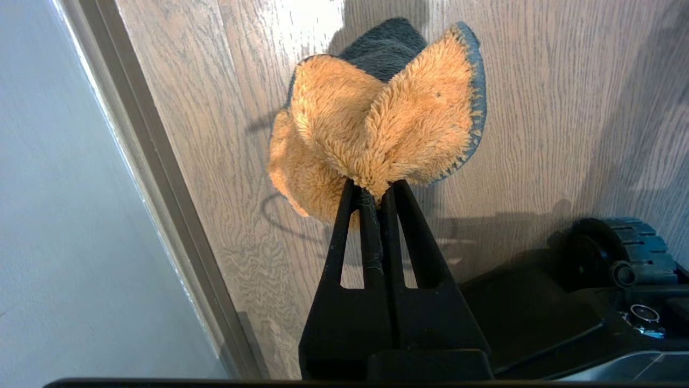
**Of pixel [483, 151] and pixel [51, 179], which is a longer way from the camera?**
pixel [483, 151]

**What's the length of the vector from pixel [179, 116] to pixel [545, 108]? Round it.**
48 cm

**Is pixel [515, 345] or pixel [545, 108] the nearer one?**
pixel [515, 345]

**How far does the camera sit from pixel [504, 180]? Round it.**
50 cm

**the depth at pixel [136, 127]? Round it.**
42 cm

**From the viewpoint of this shot, is pixel [179, 116] under 80 cm away?**
yes

